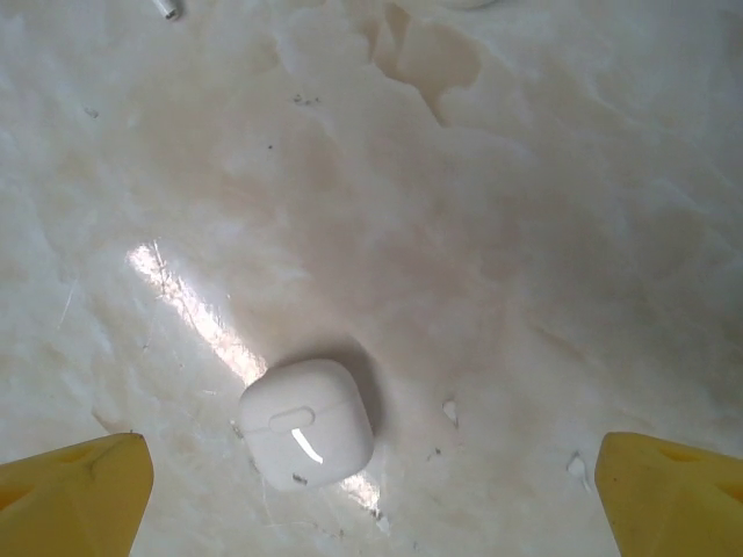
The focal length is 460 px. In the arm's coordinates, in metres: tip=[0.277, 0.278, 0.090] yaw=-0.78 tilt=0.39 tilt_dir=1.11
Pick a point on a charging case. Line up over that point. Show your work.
Charging case: pixel (307, 422)
Spot straight below the gripper: (399, 360)
Gap right in the image ≈ -0.030 m
Gap up in the image ≈ -0.017 m
Image right, in the arm's axes = (cos(yaw), sin(yaw)) = (cos(-0.78), sin(-0.78)) = (0.711, -0.703)
Image up, in the arm's axes = (-sin(yaw), cos(yaw)) = (0.703, 0.711)
Move = gap right × image right + gap up × image up = -0.030 × (0.711, -0.703) + (-0.017) × (0.703, 0.711) = (-0.033, 0.009) m
Goal = tip + move = (0.277, 0.278) + (-0.033, 0.009) = (0.244, 0.287) m
Length of the move = √((-0.033)² + 0.009²) = 0.034 m
Lined up before moving (within 0.02 m)? 0.034 ≥ 0.02, so no
